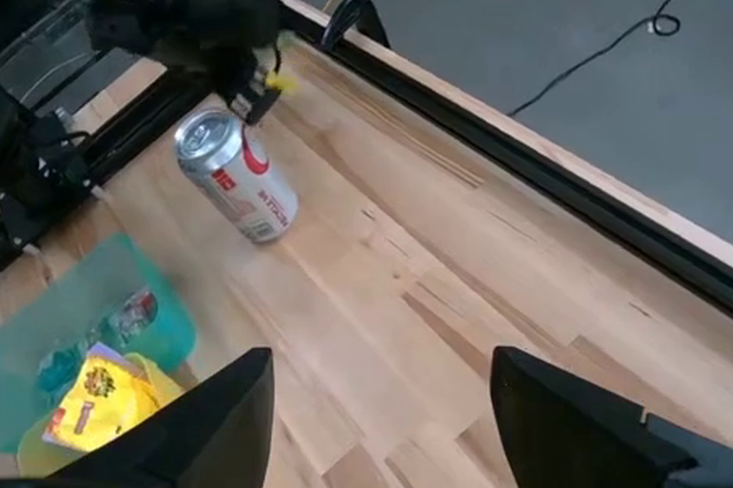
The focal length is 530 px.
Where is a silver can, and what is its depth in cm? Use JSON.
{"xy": [223, 158], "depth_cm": 41.7}
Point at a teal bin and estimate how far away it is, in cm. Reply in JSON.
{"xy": [49, 326], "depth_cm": 51.1}
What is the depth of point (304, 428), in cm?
40.5
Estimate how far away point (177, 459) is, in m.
0.062
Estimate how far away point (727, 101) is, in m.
1.354
